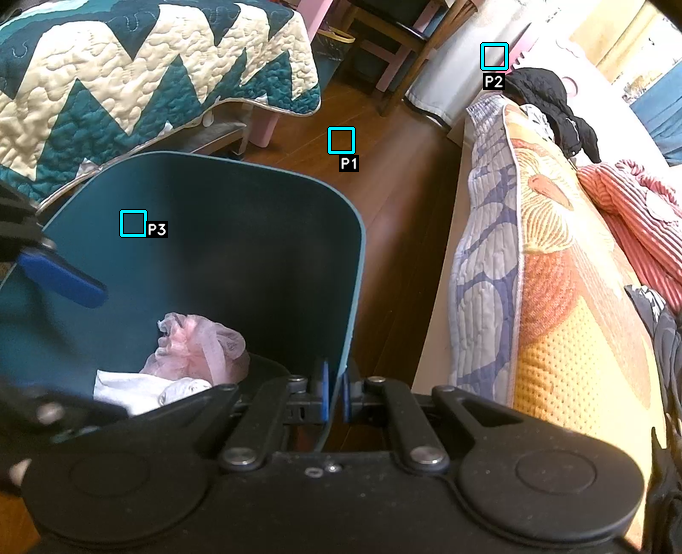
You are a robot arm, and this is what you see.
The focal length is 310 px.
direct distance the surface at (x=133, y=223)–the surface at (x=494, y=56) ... 1.728 meters
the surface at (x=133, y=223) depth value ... 0.220 meters
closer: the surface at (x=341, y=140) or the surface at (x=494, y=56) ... the surface at (x=341, y=140)
